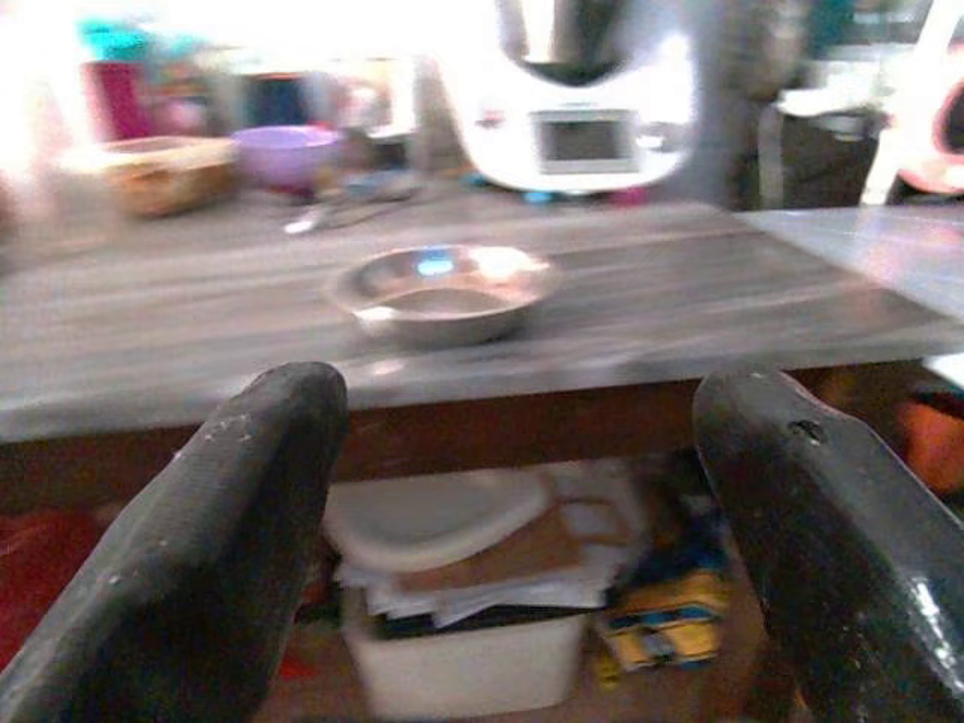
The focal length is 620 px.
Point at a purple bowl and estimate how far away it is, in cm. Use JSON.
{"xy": [285, 152], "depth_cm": 75.1}
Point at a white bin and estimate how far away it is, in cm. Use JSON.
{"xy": [466, 663], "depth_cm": 84.4}
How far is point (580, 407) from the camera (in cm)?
38.6
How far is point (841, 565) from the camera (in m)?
0.06
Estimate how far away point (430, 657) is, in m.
0.83
